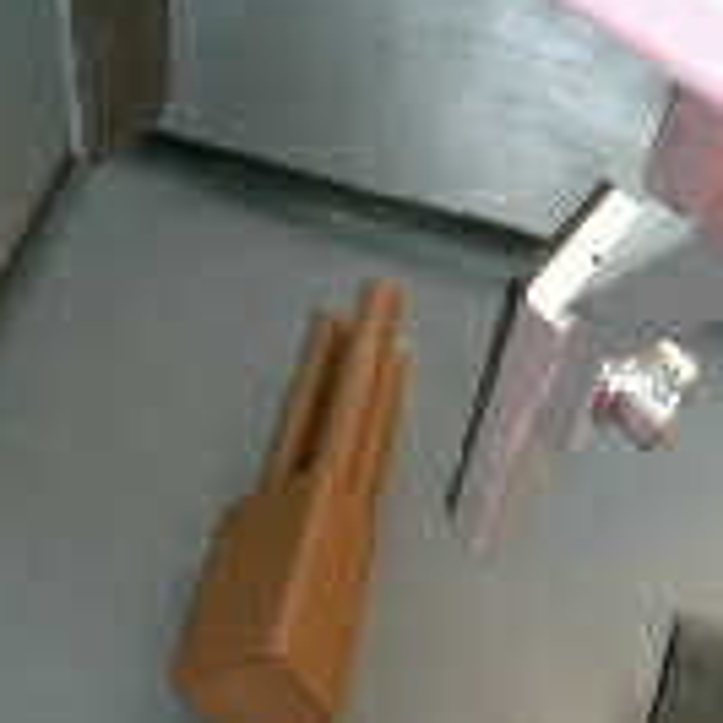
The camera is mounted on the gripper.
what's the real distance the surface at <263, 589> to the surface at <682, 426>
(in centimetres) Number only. 15.3
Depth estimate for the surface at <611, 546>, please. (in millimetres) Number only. 255
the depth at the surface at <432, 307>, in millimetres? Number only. 296
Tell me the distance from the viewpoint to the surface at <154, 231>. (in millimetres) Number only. 299
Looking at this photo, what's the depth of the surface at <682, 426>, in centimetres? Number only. 28.2
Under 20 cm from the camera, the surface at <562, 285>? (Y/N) Y.
